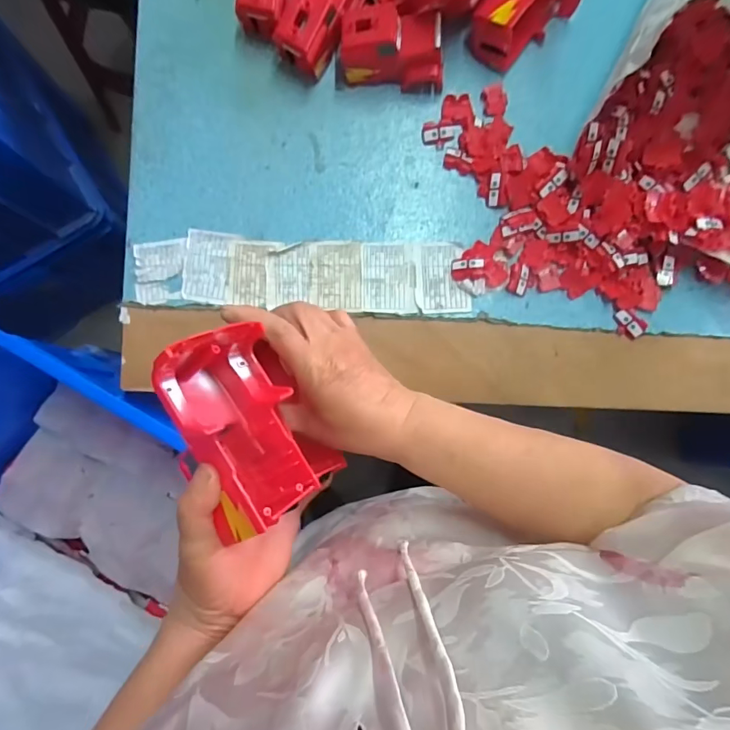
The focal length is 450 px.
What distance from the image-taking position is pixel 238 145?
577 millimetres

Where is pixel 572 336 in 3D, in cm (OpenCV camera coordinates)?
(25.8, -3.3, 56.1)

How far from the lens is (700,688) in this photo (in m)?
0.150

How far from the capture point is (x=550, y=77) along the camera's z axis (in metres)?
0.595

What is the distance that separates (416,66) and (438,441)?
0.470 meters

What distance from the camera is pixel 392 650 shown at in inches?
7.78

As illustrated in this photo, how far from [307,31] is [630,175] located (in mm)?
401

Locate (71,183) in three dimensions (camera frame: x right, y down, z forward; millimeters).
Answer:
(-563, -343, 900)

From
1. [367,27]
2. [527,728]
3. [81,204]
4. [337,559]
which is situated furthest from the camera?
[81,204]

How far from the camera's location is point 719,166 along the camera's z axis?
55.0 cm

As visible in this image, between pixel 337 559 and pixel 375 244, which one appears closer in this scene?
pixel 337 559

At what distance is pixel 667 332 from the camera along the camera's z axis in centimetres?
55.7

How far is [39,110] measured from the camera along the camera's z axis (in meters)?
0.914

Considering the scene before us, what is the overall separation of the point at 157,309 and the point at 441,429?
40.3 centimetres

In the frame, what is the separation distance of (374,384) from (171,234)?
0.379 m

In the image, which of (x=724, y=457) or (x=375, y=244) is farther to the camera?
(x=724, y=457)

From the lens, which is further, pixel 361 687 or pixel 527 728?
pixel 361 687

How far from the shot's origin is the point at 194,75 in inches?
22.99

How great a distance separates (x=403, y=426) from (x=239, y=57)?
531 millimetres

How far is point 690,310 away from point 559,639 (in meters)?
0.536

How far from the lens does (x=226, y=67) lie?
58.6cm

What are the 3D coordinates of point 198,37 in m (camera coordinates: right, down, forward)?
(-0.203, -0.398, 0.589)

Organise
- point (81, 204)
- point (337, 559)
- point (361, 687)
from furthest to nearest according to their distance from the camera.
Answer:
point (81, 204) → point (337, 559) → point (361, 687)
